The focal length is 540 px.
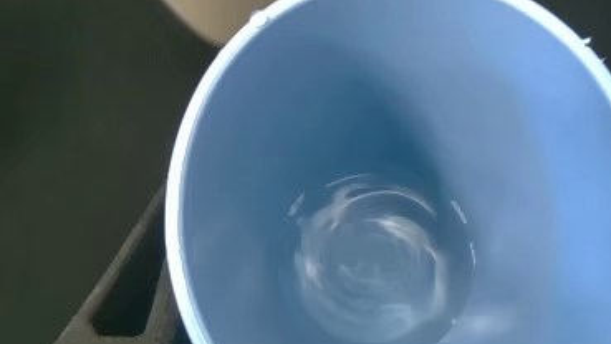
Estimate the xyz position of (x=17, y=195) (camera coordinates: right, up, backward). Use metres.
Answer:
(-0.124, -0.011, -0.244)

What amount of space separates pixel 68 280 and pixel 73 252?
1.2 centimetres

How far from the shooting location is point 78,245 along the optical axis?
0.24 meters

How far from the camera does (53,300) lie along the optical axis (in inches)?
9.06

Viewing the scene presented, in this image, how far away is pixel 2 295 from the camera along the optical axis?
0.761 ft

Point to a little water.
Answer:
[375, 265]

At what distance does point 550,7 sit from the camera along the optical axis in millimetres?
255

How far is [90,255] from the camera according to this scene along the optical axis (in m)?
0.23

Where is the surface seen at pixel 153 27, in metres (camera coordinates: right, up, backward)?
(-0.071, 0.068, -0.263)

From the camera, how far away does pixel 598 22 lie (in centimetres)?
25.2

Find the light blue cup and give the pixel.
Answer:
[406, 207]

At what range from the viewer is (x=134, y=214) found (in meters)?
0.24

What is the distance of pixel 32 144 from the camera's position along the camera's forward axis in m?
0.25

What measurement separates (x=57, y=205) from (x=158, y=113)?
59 mm
